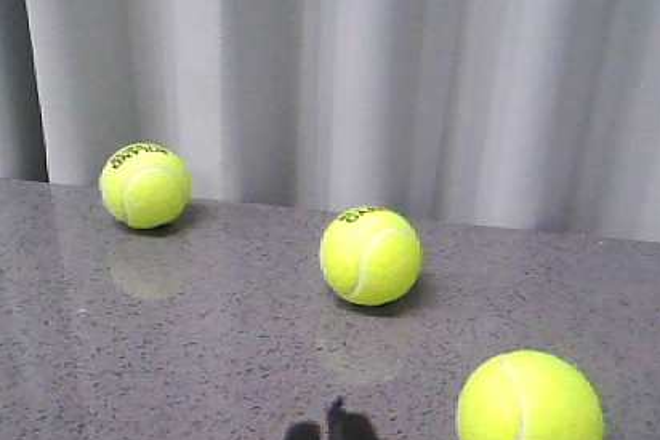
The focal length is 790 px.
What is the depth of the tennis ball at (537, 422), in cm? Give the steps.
Actual size ≈ 6.5 cm
Edge pixels: (457, 422), (603, 422)
Apparent size = 603 − 457 = 146 px
Distance = focal length × actual size / apparent size = 790 × 6.5 / 146 = 35.2 cm
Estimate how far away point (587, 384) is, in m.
0.369
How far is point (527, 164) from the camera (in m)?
0.644
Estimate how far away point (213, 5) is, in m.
0.610
